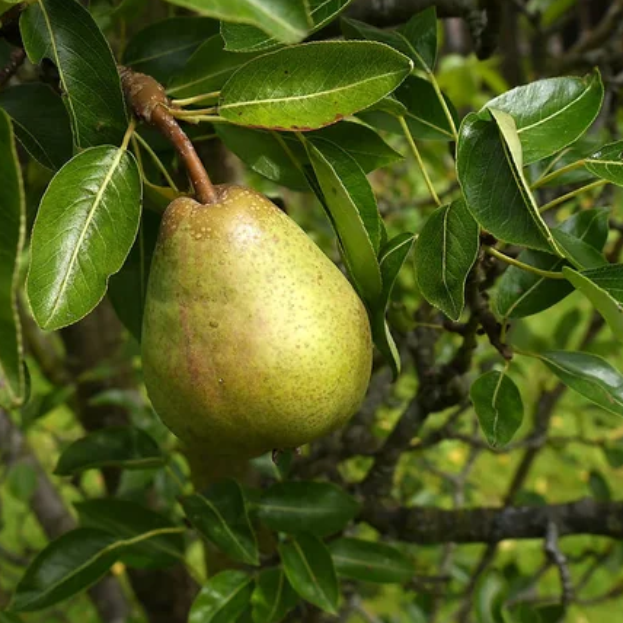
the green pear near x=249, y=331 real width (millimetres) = 69
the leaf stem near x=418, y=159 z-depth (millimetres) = 416
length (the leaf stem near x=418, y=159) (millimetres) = 33
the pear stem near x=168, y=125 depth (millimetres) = 382
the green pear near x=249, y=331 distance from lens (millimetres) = 380
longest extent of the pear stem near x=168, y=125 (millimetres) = 50
